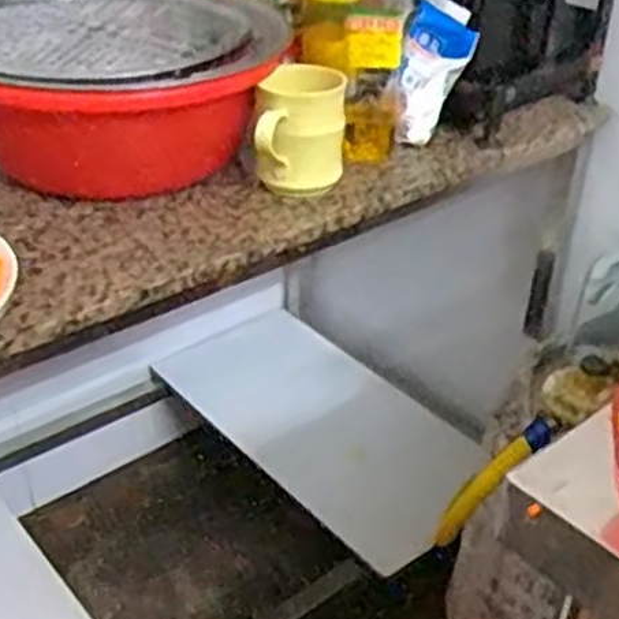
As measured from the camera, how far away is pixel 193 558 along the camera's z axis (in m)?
1.53

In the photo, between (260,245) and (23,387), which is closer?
(260,245)

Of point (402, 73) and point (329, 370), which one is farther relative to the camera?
point (329, 370)

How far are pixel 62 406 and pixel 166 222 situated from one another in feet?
2.61

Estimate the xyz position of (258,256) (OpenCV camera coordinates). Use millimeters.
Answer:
(-44, -47, 781)

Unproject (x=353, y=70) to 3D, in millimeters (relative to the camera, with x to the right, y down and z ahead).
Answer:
(44, -239, 895)

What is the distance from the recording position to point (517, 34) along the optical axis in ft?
3.12

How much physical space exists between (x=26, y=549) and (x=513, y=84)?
0.91 m

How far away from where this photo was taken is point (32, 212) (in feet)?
2.67

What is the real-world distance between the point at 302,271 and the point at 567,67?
2.394ft

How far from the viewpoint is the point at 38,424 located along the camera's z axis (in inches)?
58.68

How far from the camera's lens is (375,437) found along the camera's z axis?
4.719 feet

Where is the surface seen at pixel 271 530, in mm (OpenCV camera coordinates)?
(-67, 386, 1549)

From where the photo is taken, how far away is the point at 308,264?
5.406ft

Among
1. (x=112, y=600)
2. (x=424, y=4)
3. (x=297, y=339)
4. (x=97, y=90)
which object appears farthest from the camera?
(x=297, y=339)

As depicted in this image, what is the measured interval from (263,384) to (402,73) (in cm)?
71.7

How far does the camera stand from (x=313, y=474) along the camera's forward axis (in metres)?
1.42

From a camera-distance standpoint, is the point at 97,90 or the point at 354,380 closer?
the point at 97,90

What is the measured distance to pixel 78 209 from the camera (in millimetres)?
804

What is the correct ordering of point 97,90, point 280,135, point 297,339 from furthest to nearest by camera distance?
point 297,339 → point 280,135 → point 97,90

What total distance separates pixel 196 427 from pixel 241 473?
0.431 feet

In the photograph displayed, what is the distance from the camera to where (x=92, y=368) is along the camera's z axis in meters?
1.49

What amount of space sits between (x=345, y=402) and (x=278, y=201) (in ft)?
2.30
